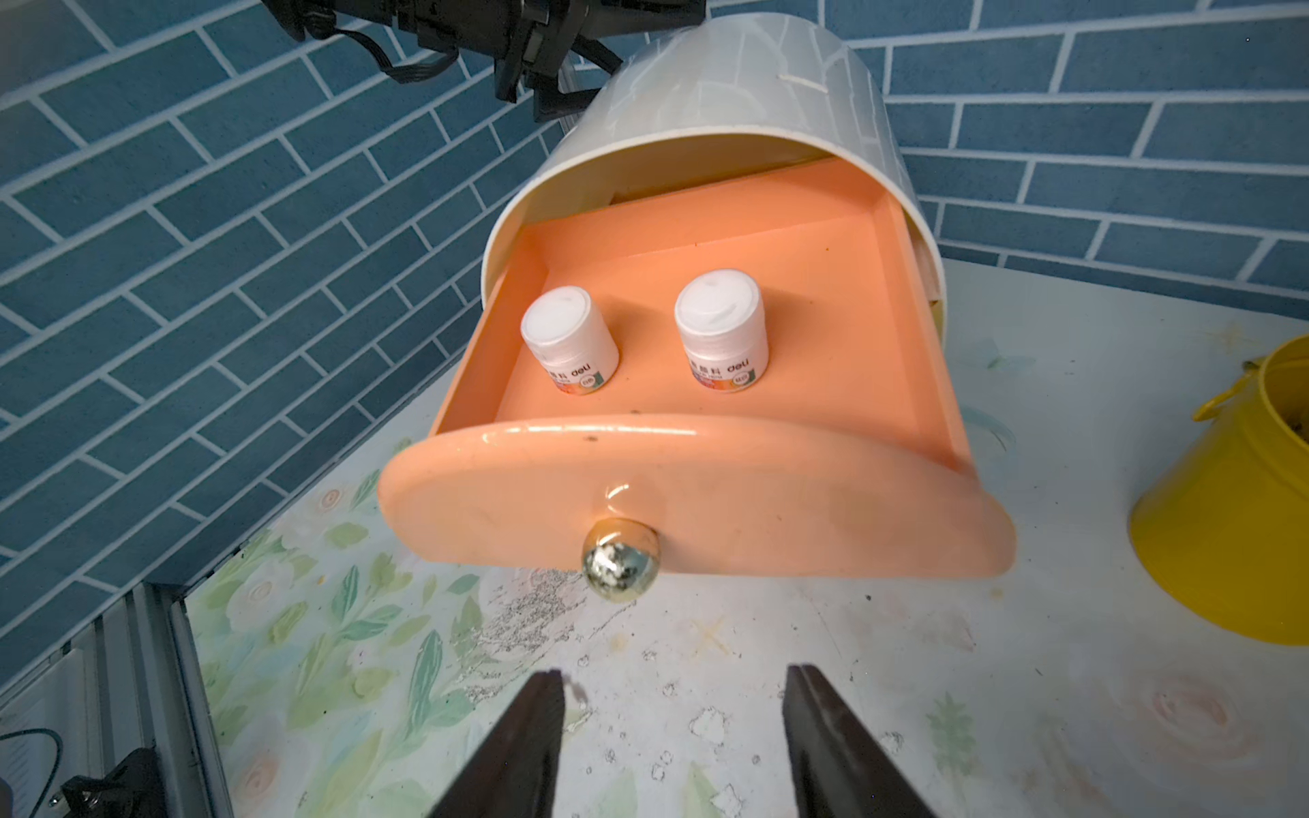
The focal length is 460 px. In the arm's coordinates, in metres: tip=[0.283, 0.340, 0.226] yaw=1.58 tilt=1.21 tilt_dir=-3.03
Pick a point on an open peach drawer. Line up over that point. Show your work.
Open peach drawer: pixel (708, 488)
Where the gripper would land: (765, 803)
Gap right in the picture: about 0.013 m (measured in the arm's xy plane; from this camera angle, the point appears left of the landing spot)
Gap up in the picture: about 0.038 m
Picture right, in the arm's axes = (cos(yaw), sin(yaw)) = (cos(1.58), sin(1.58)) = (-0.009, 1.000)
Picture up, in the arm's axes = (-sin(yaw), cos(yaw)) = (-1.000, -0.009)
Move = gap right * picture right + gap up * picture up = 0.013 * (-0.009, 1.000) + 0.038 * (-1.000, -0.009) = (-0.038, 0.013) m
Target = tip + move = (0.283, 0.340) + (-0.038, 0.013) = (0.245, 0.353) m
Distance to move = sqrt((-0.038)^2 + 0.013^2) = 0.040 m
Already lined up (within 0.02 m)? 0.040 >= 0.02, so no
